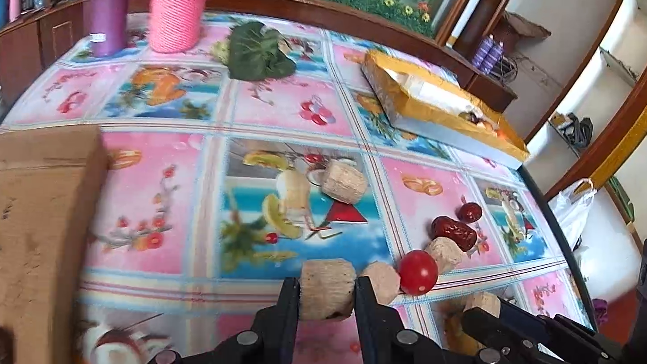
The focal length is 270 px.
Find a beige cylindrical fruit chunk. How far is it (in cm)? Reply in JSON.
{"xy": [327, 282], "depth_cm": 11.4}
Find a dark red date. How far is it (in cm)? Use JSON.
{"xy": [443, 225], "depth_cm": 21.1}
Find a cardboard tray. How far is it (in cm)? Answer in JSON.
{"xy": [411, 115], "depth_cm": 30.0}
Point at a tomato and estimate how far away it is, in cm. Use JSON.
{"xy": [418, 271], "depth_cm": 16.7}
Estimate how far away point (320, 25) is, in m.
1.007
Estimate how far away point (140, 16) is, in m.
0.336
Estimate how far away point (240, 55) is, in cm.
27.0
